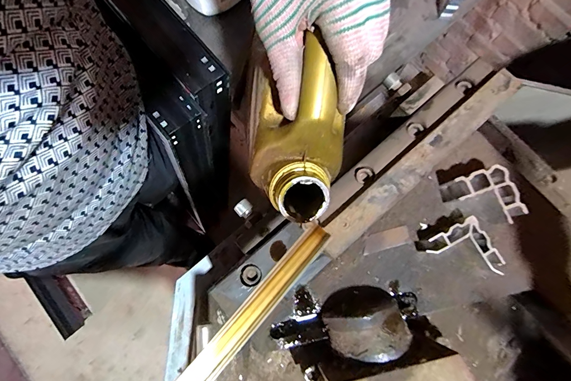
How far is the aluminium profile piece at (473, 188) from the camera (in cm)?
31.3
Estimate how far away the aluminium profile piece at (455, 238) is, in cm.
30.8
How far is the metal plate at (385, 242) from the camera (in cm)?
31.8
